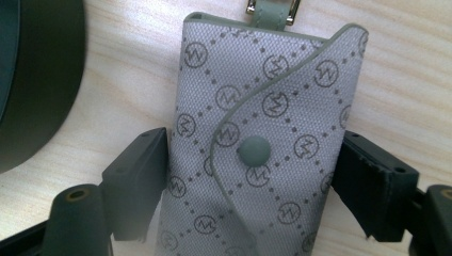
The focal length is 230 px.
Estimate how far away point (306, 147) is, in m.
0.077
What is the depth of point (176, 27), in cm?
9.4
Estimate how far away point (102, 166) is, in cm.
10.7
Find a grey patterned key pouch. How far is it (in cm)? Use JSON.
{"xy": [269, 78], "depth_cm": 7.3}
